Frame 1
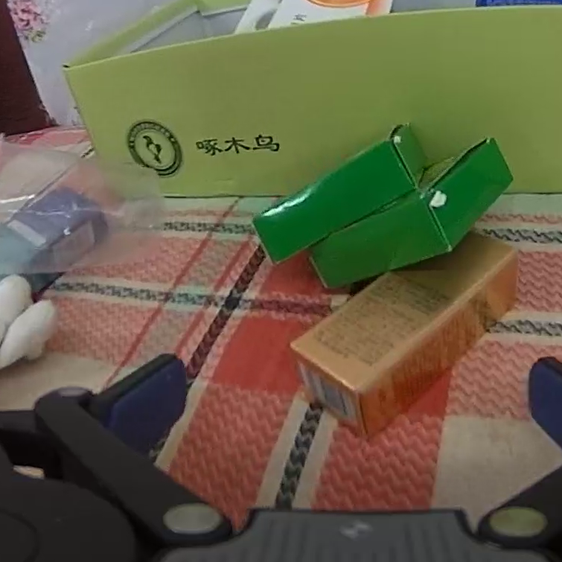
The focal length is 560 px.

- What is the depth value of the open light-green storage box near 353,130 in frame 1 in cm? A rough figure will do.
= 25
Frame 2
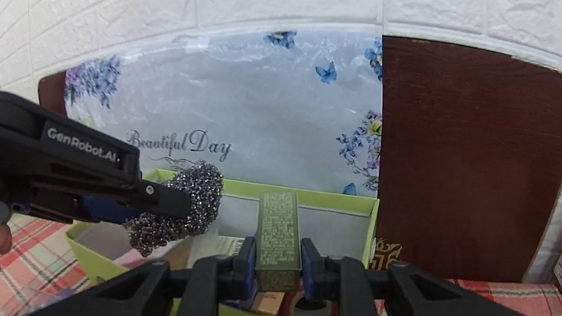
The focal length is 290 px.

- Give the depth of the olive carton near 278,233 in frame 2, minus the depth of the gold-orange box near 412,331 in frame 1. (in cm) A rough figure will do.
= -3
